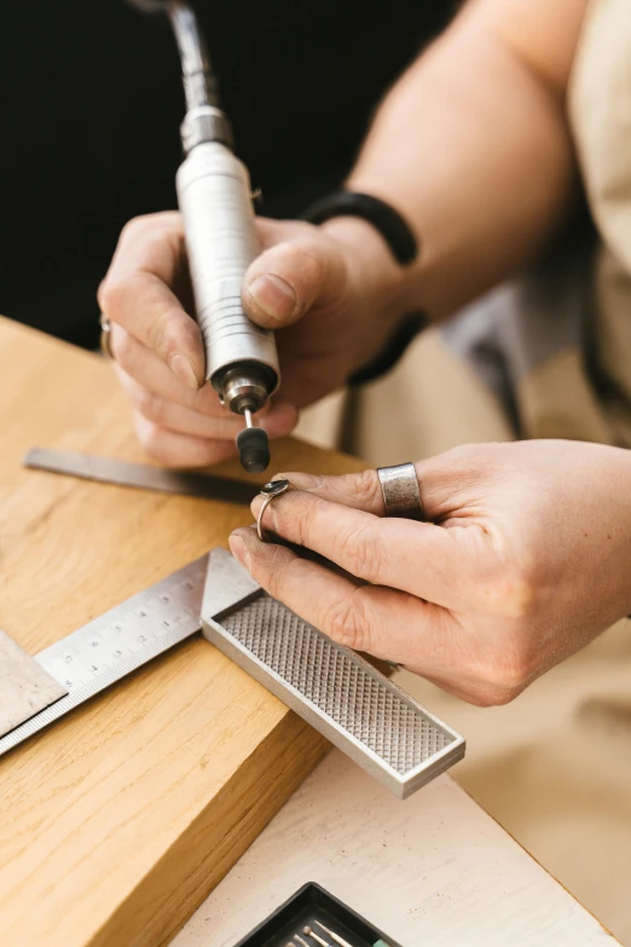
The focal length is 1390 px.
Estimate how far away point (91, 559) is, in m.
0.483
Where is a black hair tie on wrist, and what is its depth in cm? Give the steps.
Pixel: (397, 249)
Edge pixels: (358, 194), (397, 361)
Size in pixels = √((397 - 358)² + (361 - 194)²) = 171 px
Actual size ≈ 7.1 cm
Depth = focal length · actual size / size in pixels = 1390 · 7.1 / 171 = 57.7 cm
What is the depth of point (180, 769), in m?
0.421
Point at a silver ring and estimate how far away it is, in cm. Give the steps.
Pixel: (268, 497)
Edge pixels: (259, 538), (281, 478)
Size in pixels = √((281 - 259)² + (538 - 478)²) = 64 px
Actual size ≈ 2.0 cm
Depth = focal length · actual size / size in pixels = 1390 · 2.0 / 64 = 43.4 cm
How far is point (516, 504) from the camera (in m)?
0.420
